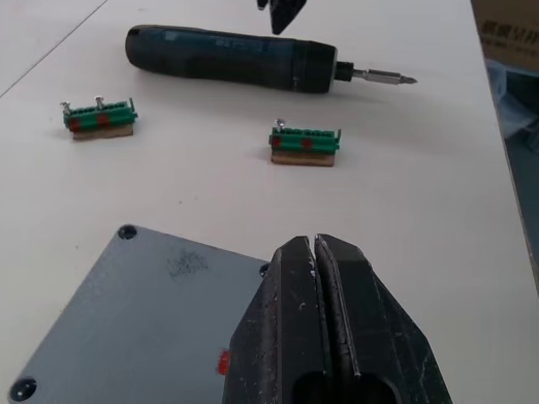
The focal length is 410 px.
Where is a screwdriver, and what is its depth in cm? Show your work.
Position in the image: (183, 52)
Opposite edges: (126, 44), (415, 80)
Size in pixels = sqrt((415 - 126)**2 + (80 - 44)**2) = 291 px
Physical size ~ 23.5 cm
Distance from the camera = focal length * physical size / size in pixels = 410 * 23.5 / 291 = 33.1 cm
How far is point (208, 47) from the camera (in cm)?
31.3
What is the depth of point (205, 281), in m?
0.16
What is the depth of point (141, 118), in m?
0.31
